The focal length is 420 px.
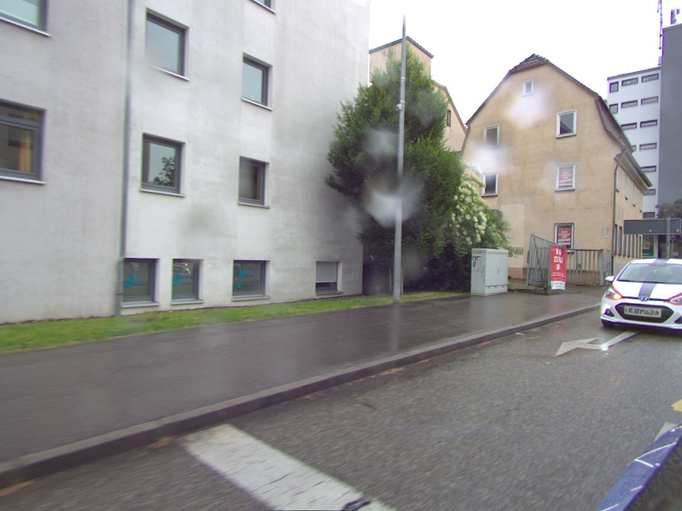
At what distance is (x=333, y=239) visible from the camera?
15269 mm

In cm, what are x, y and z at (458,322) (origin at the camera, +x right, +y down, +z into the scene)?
(231, 128, 856)

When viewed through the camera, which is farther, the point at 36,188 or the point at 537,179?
the point at 537,179

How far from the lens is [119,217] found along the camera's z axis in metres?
9.39

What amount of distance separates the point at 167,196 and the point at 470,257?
10787mm

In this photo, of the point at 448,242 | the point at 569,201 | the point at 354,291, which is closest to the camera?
the point at 448,242

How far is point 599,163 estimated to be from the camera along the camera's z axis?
2227cm

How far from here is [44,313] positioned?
8248 mm

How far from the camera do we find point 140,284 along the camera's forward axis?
10.1 meters

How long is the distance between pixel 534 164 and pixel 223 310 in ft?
67.1

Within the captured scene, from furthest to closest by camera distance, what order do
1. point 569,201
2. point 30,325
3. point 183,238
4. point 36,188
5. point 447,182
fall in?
1. point 569,201
2. point 447,182
3. point 183,238
4. point 36,188
5. point 30,325

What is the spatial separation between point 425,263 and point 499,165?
37.4ft

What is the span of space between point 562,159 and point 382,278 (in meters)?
13.0

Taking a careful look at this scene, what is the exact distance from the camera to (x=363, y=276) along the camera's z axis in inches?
664

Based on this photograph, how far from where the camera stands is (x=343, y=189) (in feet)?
46.0

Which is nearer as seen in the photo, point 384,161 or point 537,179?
point 384,161

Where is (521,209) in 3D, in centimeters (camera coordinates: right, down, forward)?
(1005, -251, 2457)

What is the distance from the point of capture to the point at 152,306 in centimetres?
1005

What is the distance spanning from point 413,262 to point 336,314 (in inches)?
223

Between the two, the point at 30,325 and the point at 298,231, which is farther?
the point at 298,231

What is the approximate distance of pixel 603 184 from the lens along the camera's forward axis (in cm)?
2215

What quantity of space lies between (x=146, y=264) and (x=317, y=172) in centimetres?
666

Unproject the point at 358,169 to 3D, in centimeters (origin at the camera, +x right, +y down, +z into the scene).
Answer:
(52, -250, 1281)
